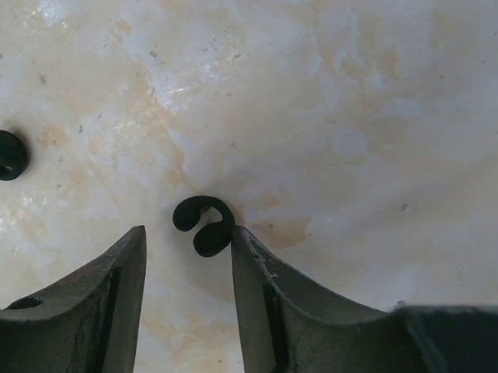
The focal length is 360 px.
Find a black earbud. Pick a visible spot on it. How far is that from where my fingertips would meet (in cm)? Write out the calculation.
Where the fingertips would meet: pixel (188, 234), depth ≈ 14.9 cm
Black earbud: pixel (211, 239), depth ≈ 15.7 cm
Forward = object depth − fingertip depth = 15.7 − 14.9 = 0.8 cm
Right of the fingertips ≈ 1.0 cm
Down from the fingertips ≈ 0.4 cm
Straight-line distance = √(forward² + right² + down²) = √(0.8² + 1.0² + 0.4²) = 1.3 cm
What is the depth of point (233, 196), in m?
0.15
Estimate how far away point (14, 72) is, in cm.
15.9
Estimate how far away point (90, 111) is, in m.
0.16
